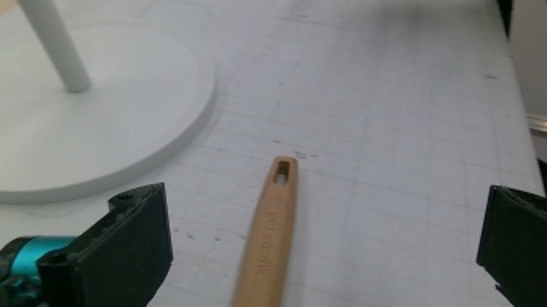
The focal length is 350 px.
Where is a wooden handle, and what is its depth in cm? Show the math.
Pixel: (258, 299)
Edges: (247, 248), (288, 256)
Span in pixels = √((288 − 247)² + (256 − 248)²) = 42 px
True span ≈ 2.1 cm
Distance from the camera = focal length × true span / span in pixels = 350 × 2.1 / 42 = 17.5 cm
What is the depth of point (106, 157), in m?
0.22
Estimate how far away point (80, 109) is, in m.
0.25
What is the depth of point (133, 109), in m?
0.25
